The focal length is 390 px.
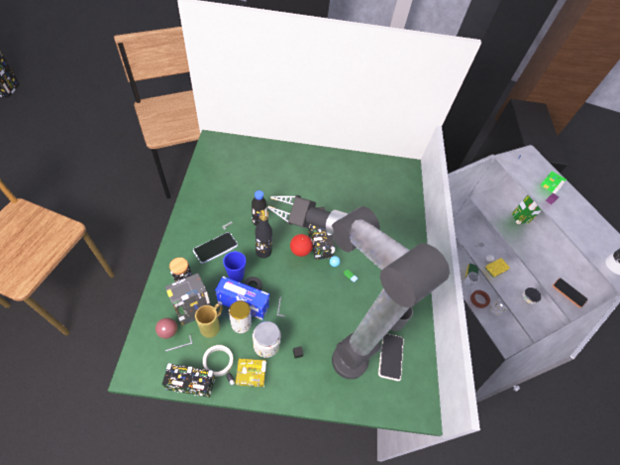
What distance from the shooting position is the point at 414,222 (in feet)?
5.321

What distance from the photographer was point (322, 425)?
1.855m

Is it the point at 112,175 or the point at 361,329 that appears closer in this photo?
the point at 361,329

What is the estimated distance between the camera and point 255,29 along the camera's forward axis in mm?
1429

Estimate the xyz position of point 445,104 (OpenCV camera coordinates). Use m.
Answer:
(0.537, -0.504, 1.604)

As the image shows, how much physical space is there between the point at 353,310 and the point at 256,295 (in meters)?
0.352

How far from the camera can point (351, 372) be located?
1201 mm

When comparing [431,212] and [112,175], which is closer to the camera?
[431,212]

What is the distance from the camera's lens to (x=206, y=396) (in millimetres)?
1134

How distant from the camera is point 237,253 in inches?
52.51

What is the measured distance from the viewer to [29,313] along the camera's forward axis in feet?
6.636

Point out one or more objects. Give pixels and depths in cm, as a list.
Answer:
- box (251, 373): 117.3 cm
- ball (166, 328): 119.2 cm
- jar (266, 339): 115.7 cm

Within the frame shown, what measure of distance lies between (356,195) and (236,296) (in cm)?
71.1

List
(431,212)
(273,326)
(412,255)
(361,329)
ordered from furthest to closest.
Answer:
(431,212) > (273,326) > (361,329) > (412,255)

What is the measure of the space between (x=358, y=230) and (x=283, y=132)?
971 millimetres

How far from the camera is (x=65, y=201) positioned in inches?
97.04

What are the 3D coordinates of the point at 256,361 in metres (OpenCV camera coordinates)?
(-0.168, 0.404, 1.196)

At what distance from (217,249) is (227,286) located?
0.226m
